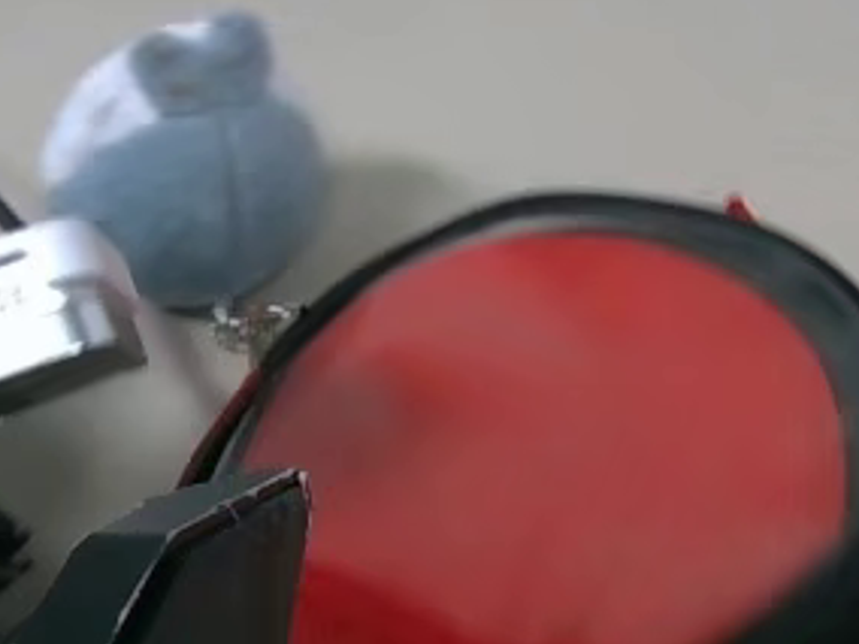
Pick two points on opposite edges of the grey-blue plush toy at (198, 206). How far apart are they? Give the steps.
Actual size ≈ 7.7 cm
Edges: (123, 50), (243, 298)
Apparent size = √((243 - 123)² + (298 - 50)²) = 276 px
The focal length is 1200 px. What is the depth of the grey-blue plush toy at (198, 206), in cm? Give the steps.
Distance from the camera = focal length · actual size / apparent size = 1200 · 7.7 / 276 = 33.5 cm
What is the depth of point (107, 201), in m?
0.325
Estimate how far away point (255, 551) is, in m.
0.090
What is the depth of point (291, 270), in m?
0.367
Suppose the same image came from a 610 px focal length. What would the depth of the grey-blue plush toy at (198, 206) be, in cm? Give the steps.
Distance from the camera = focal length · actual size / apparent size = 610 · 7.7 / 276 = 17.0 cm
